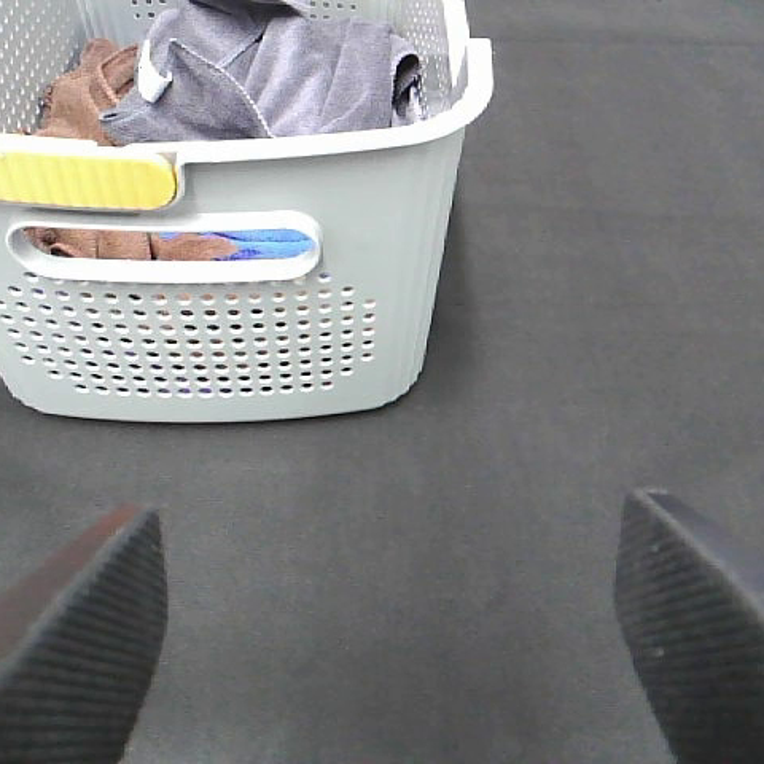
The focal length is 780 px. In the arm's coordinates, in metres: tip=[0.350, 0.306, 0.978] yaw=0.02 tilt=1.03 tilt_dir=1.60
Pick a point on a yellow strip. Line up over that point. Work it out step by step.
Yellow strip: at (31, 169)
Where the gripper would land: below the image
Gap right in the image ≈ -0.125 m
Gap up in the image ≈ 0.173 m
Image right, in the arm's axes = (cos(yaw), sin(yaw)) = (cos(0.02), sin(0.02)) = (1.000, 0.020)
Image up, in the arm's axes = (-sin(yaw), cos(yaw)) = (-0.020, 1.000)
Move = gap right × image right + gap up × image up = -0.125 × (1.000, 0.020) + 0.173 × (-0.020, 1.000) = (-0.128, 0.170) m
Target = tip + move = (0.350, 0.306) + (-0.128, 0.170) = (0.222, 0.476) m
Distance to move = √((-0.128)² + 0.170²) = 0.213 m
Lined up to begin with (within 0.02 m)? 0.213 ≥ 0.02, so no
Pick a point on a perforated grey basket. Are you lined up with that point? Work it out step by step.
Perforated grey basket: at (222, 327)
Where the gripper would land: below the image
Gap right in the image ≈ -0.073 m
Gap up in the image ≈ 0.184 m
Image right, in the arm's axes = (cos(yaw), sin(yaw)) = (cos(0.02), sin(0.02)) = (1.000, 0.020)
Image up, in the arm's axes = (-sin(yaw), cos(yaw)) = (-0.020, 1.000)
Move = gap right × image right + gap up × image up = -0.073 × (1.000, 0.020) + 0.184 × (-0.020, 1.000) = (-0.077, 0.183) m
Target = tip + move = (0.350, 0.306) + (-0.077, 0.183) = (0.273, 0.489) m
Distance to move = √((-0.077)² + 0.183²) = 0.199 m
Lined up (within 0.02 m)? 0.199 ≥ 0.02, so no
